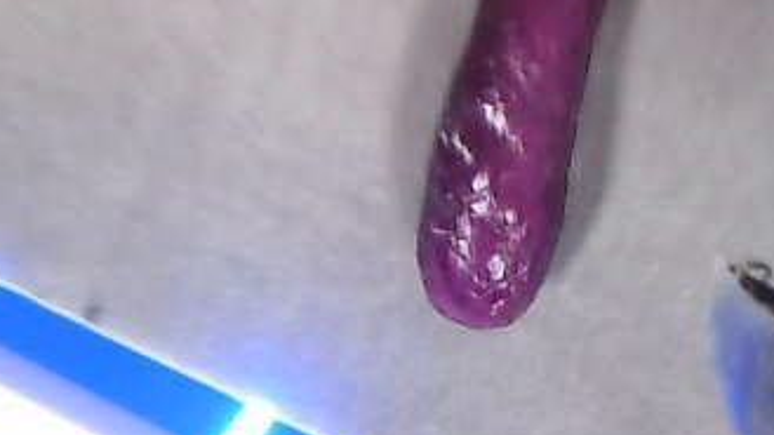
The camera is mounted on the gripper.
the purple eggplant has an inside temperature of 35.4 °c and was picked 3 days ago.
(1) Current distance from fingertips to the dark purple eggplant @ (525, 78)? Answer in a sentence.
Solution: The gap from the gripper tips to the dark purple eggplant @ (525, 78) is around 17.4 centimeters.
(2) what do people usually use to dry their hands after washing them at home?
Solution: a towel
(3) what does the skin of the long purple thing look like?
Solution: it's shiny, with bright white glints scattered over it.
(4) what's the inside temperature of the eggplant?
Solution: the eggplant's inside temperature is 35.4 °c.
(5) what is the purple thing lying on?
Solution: it's lying on a plain grey surface.
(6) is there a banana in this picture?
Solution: no, there isn't
